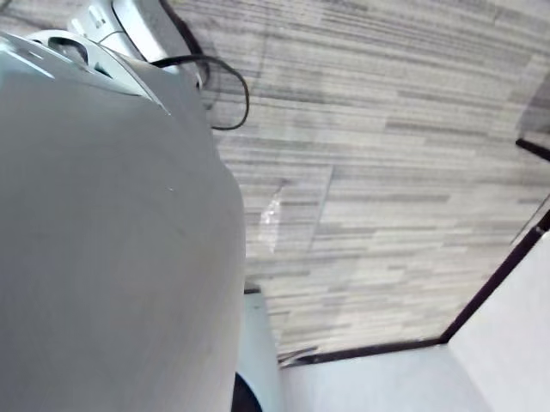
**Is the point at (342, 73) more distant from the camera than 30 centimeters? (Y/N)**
Y

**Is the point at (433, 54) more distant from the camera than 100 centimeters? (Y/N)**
N

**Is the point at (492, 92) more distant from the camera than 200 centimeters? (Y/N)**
N

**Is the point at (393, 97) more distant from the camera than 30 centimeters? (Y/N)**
Y

